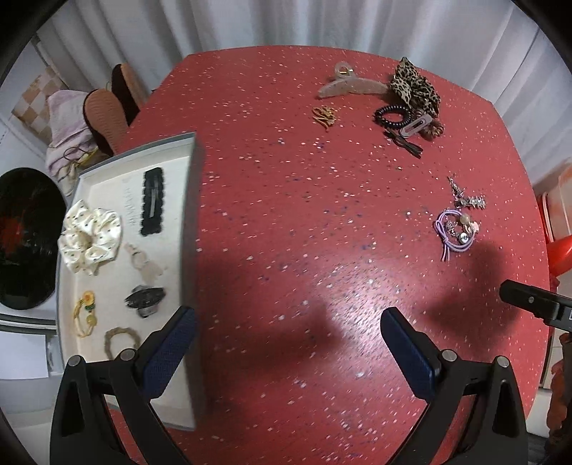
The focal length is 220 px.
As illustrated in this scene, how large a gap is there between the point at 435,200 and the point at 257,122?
235 millimetres

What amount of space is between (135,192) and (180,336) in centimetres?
21.9

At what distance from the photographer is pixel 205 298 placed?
0.625 feet

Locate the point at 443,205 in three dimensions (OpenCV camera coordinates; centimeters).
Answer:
(18.0, -4.6, 20.9)

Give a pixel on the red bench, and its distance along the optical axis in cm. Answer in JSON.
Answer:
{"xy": [304, 215], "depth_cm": 20.9}

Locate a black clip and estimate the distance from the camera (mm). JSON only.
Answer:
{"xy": [153, 200], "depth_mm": 209}

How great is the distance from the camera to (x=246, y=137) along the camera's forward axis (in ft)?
0.785

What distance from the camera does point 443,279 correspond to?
0.187 m

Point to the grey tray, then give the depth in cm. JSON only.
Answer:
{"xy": [190, 222], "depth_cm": 19.0}

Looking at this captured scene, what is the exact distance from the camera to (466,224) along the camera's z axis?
0.193m

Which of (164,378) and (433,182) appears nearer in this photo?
(164,378)

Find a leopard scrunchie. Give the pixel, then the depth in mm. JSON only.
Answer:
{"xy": [415, 86], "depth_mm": 228}

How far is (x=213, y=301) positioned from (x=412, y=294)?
187 millimetres

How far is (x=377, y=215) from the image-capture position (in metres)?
0.207

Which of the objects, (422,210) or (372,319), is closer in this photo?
(372,319)

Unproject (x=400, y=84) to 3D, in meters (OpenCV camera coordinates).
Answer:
(0.163, -0.233, 0.228)

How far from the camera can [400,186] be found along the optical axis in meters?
0.216

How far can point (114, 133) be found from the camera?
14.90 inches

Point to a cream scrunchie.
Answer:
(89, 241)

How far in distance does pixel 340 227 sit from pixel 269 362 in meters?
0.139

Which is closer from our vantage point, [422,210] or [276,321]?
[276,321]

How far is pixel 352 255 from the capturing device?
0.197 m
